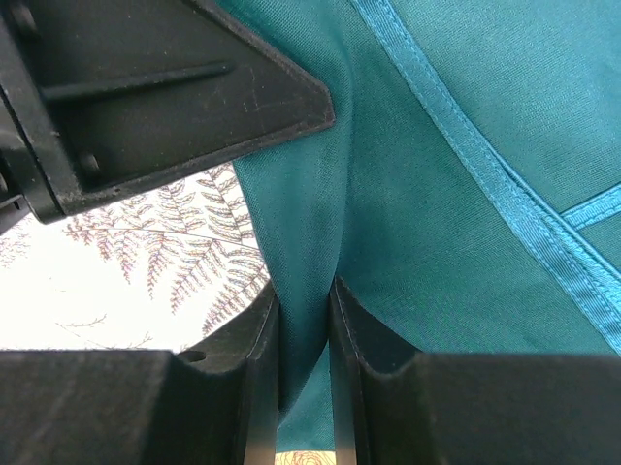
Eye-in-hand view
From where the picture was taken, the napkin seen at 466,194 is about 5.4 inches away.
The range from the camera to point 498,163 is 5.2 inches.
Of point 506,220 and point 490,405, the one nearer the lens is point 490,405.
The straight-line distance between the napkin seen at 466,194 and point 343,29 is 2.8 inches.
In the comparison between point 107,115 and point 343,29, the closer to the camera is point 107,115.
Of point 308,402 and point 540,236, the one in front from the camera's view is point 540,236.
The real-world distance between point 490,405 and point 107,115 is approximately 3.8 inches.
